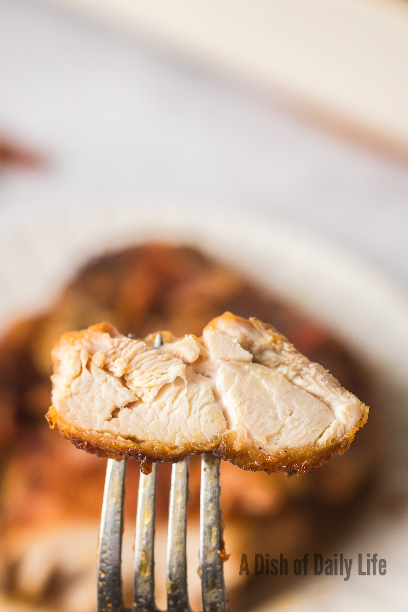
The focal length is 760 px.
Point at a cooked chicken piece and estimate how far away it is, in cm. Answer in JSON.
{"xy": [201, 397], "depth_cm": 14.0}
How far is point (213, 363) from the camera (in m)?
0.142
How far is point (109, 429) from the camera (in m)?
0.138
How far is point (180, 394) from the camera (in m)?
0.140
